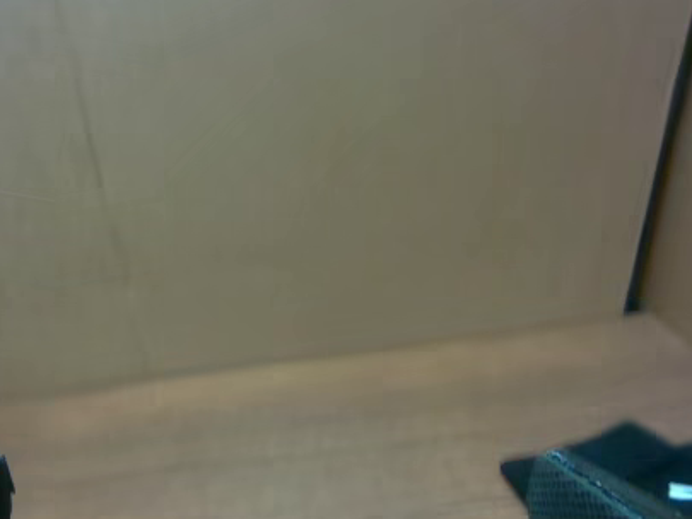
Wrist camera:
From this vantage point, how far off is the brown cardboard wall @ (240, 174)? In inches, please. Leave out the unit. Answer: 25.0
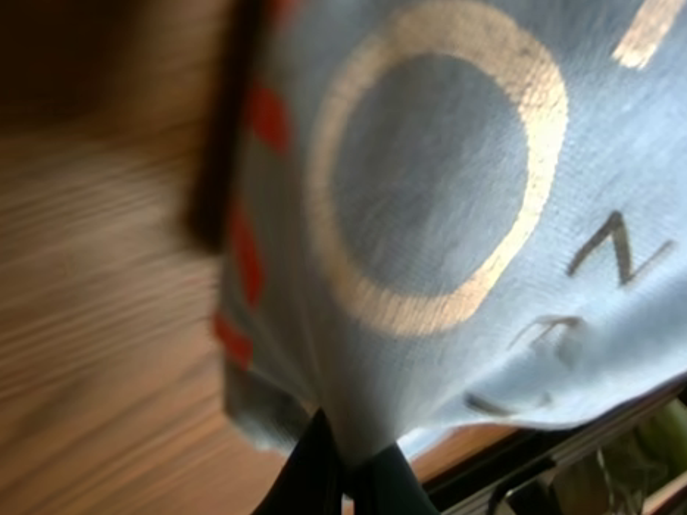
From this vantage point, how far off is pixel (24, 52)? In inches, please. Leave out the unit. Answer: 3.0
